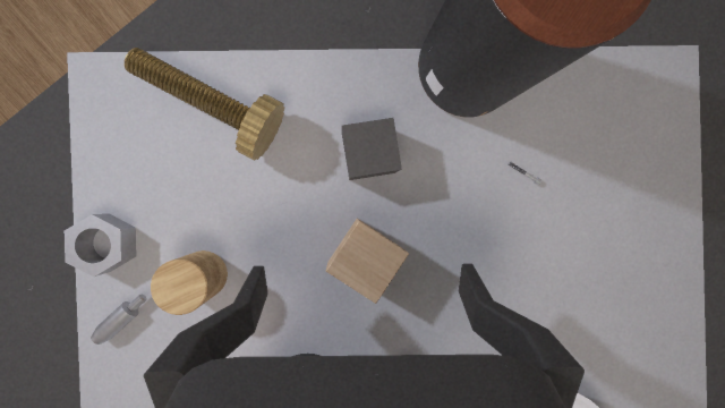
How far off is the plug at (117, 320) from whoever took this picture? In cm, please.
23.2 cm.

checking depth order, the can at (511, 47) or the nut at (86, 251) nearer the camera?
The can.

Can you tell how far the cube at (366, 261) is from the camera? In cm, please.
21.7 cm.

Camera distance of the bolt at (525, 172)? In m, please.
0.252 m.

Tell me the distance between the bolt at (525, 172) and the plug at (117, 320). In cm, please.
27.3 cm.

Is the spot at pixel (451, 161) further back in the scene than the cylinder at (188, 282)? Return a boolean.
True

